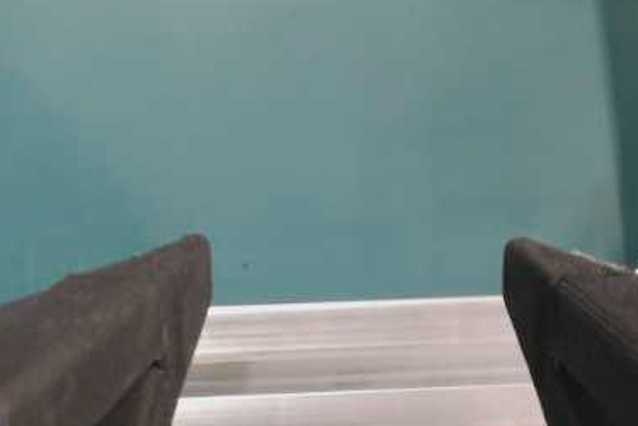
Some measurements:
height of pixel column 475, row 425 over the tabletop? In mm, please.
27 millimeters
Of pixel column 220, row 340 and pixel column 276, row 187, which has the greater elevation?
Pixel column 220, row 340
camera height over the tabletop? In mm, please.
249 millimeters
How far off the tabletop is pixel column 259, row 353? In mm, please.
25 millimeters
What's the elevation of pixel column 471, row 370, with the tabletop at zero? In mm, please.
25 millimeters
